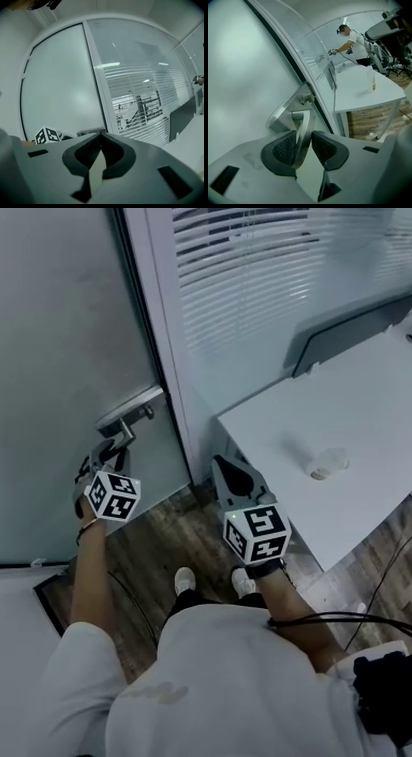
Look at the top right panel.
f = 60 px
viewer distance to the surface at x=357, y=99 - 42.6 centimeters
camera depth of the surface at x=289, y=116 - 12.7 centimeters
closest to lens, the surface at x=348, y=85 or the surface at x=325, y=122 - the surface at x=325, y=122
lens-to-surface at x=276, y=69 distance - 14.0 centimeters
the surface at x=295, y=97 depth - 15.0 centimeters
